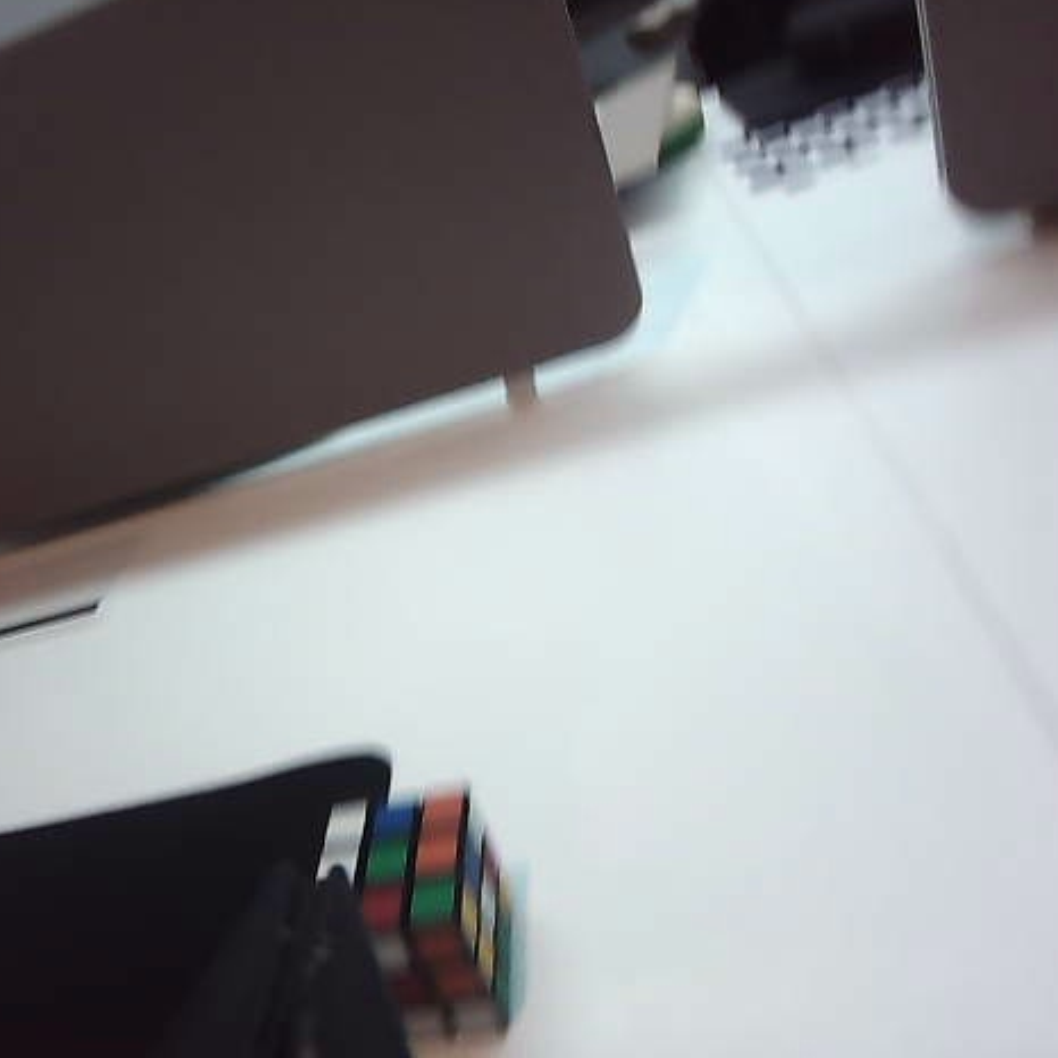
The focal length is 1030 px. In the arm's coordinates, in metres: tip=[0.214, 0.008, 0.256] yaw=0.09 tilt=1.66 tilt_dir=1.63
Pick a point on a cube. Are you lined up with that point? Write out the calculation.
Cube: pixel (441, 922)
Where the gripper would land if lowered vertically: below the image
Error right in the image: about -0.052 m
Error up in the image: about 0.173 m
Image right, in the arm's axes = (cos(yaw), sin(yaw)) = (cos(0.09), sin(0.09)) = (0.996, 0.090)
Image up, in the arm's axes = (-sin(yaw), cos(yaw)) = (-0.090, 0.996)
Move = error right * image right + error up * image up = -0.052 * (0.996, 0.090) + 0.173 * (-0.090, 0.996) = (-0.067, 0.168) m
New position = tip + move = (0.214, 0.008) + (-0.067, 0.168) = (0.147, 0.176) m
Distance to move = sqrt((-0.067)^2 + 0.168^2) = 0.181 m
Lined up (within 0.02 m)? 0.181 >= 0.02, so no
